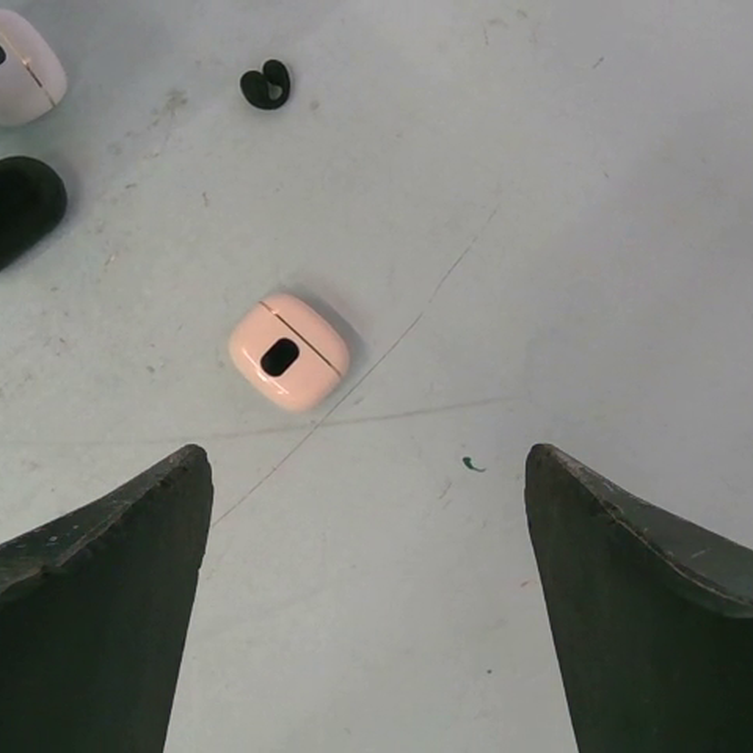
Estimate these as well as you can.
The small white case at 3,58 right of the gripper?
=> No.
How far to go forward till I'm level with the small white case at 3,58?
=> 23 centimetres.
